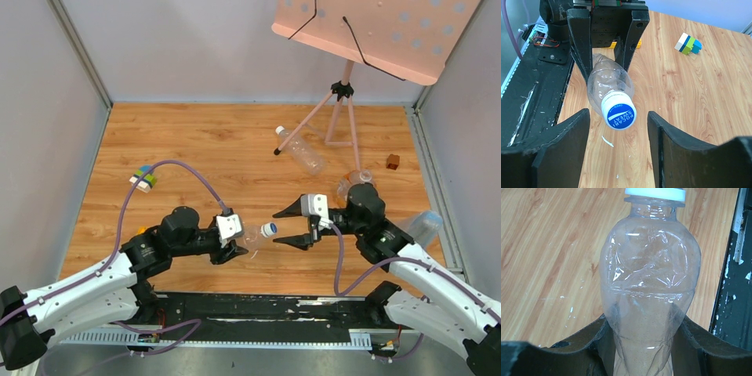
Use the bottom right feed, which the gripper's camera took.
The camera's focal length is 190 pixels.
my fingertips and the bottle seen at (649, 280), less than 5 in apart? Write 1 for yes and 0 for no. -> 1
